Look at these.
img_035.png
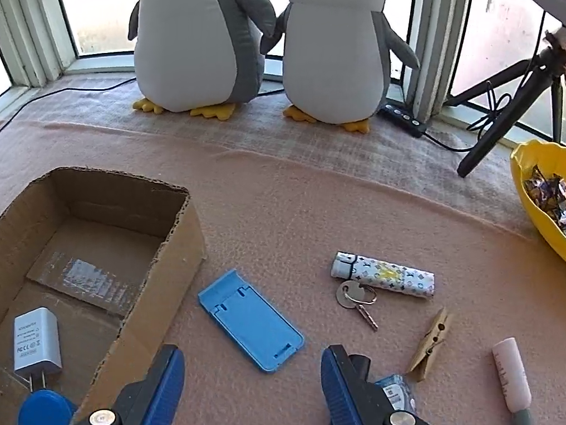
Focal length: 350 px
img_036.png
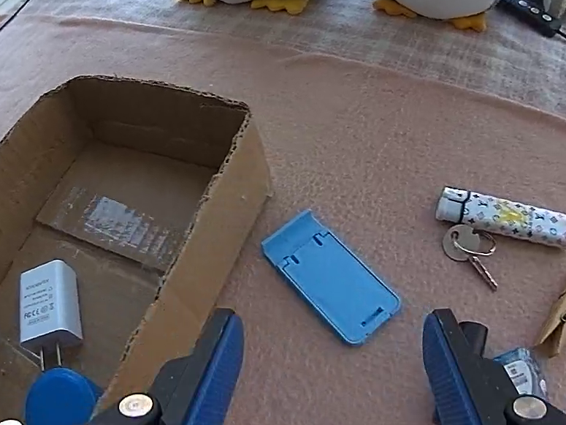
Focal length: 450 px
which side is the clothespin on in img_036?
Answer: right
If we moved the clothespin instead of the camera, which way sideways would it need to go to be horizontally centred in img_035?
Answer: left
